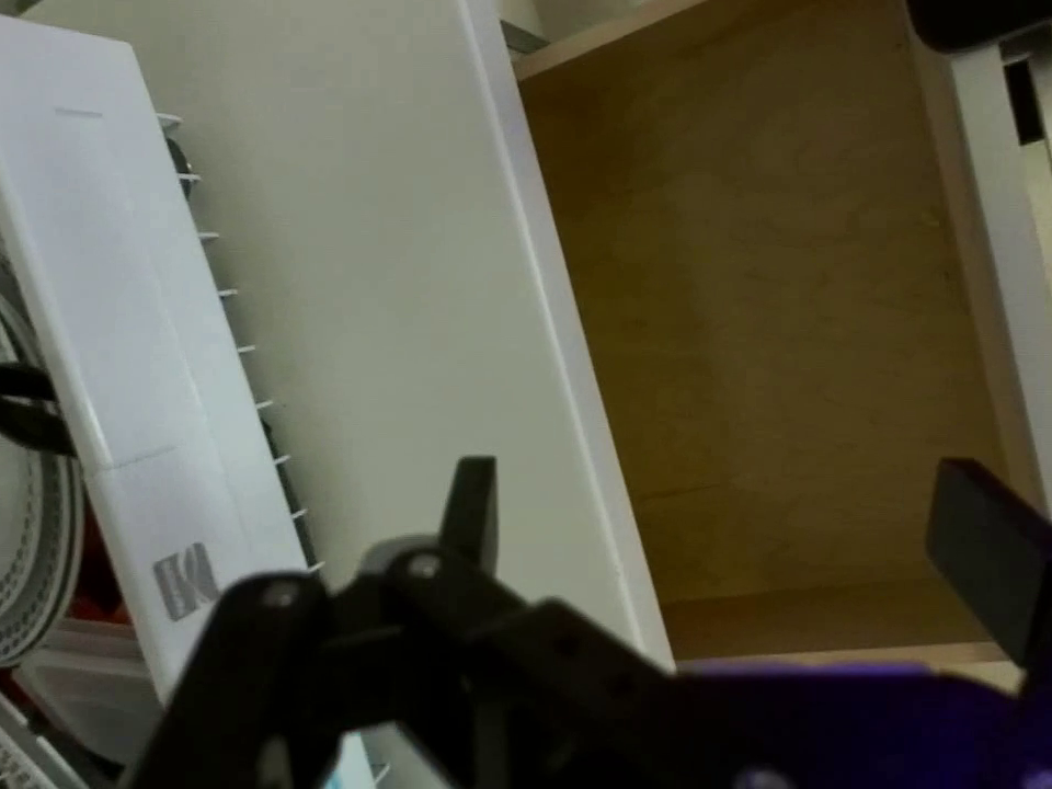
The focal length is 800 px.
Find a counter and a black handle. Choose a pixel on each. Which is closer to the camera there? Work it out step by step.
Counter: at (379, 241), depth ≈ 45.1 cm
Black handle: at (11, 407), depth ≈ 39.4 cm
Depths: 39.4 < 45.1
Answer: black handle
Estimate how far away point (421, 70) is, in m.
0.42
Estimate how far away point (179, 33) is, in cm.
47.0
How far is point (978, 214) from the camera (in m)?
0.37
